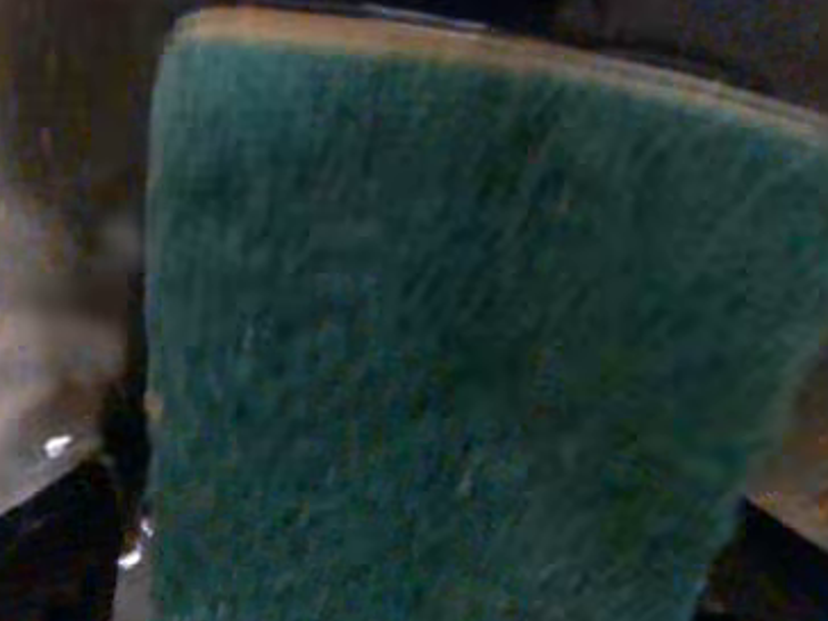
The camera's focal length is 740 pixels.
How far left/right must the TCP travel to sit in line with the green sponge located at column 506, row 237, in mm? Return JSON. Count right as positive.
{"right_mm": 10}
